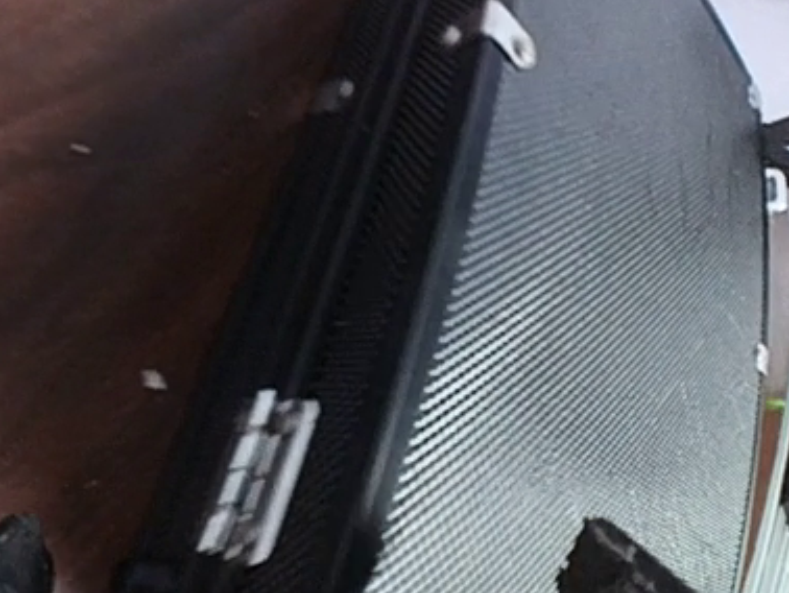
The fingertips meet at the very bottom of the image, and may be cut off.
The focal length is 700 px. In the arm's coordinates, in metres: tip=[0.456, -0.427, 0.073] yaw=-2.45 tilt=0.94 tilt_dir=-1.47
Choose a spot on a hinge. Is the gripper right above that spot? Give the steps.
Hinge: at (274, 431)
Where the gripper would land: (266, 553)
Error right in the image ≈ 0.010 m
Error up in the image ≈ 0.020 m
Image right, in the arm's axes = (cos(yaw), sin(yaw)) = (cos(-2.45), sin(-2.45)) = (-0.770, -0.638)
Image up, in the arm's axes = (-sin(yaw), cos(yaw)) = (0.638, -0.770)
Move = error right * image right + error up * image up = 0.010 * (-0.770, -0.638) + 0.020 * (0.638, -0.770) = (0.005, -0.022) m
Target = tip + move = (0.456, -0.427) + (0.005, -0.022) = (0.461, -0.449) m
Distance to move = sqrt(0.005^2 + (-0.022)^2) = 0.023 m
Lined up (within 0.02 m)? 0.023 >= 0.02, so no
